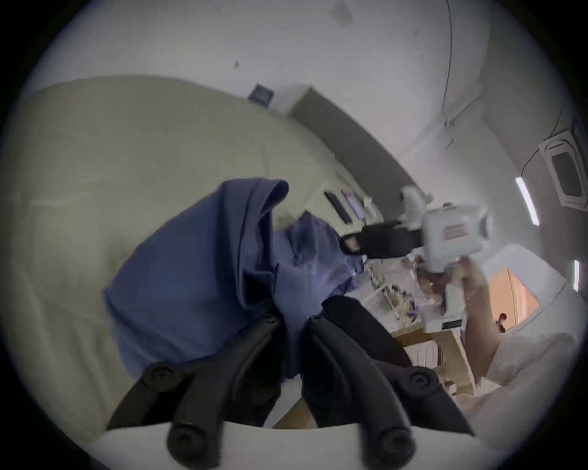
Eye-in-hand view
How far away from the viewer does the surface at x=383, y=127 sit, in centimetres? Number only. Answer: 208.4
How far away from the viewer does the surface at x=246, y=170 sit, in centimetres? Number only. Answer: 38.8
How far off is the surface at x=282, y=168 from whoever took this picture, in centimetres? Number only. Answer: 51.7
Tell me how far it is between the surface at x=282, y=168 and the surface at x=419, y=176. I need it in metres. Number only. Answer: 4.294
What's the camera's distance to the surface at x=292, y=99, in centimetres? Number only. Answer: 112.1
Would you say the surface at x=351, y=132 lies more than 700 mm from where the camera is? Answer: yep
